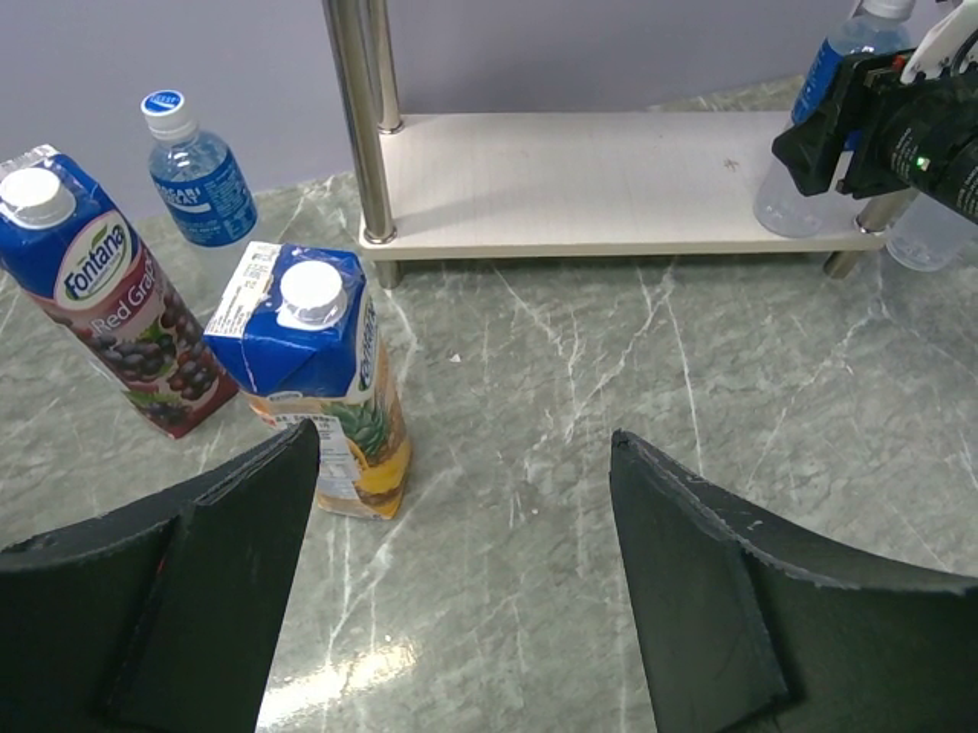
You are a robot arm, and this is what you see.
i need the depth for the pineapple carton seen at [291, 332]
28.4 centimetres.
you're the gripper. is the metal leg seen at [344, 23] less than 90 centimetres from your fingertips? Return a boolean.
True
right shift needed to reach the pineapple carton? Return a boolean.
False
